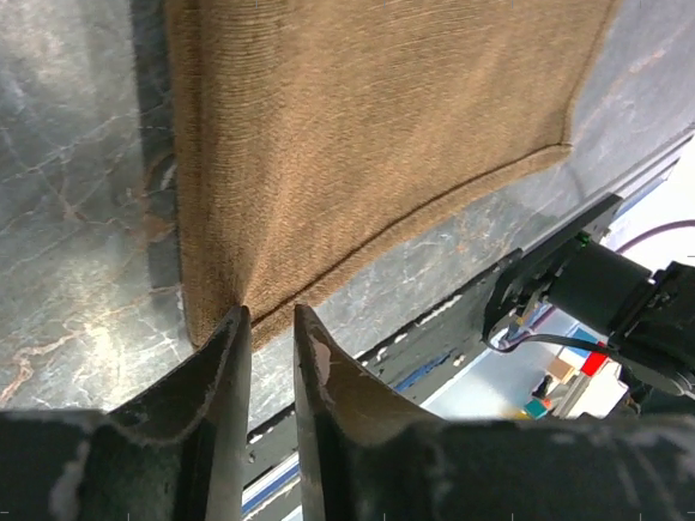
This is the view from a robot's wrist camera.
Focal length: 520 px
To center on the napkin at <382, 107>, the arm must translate right.
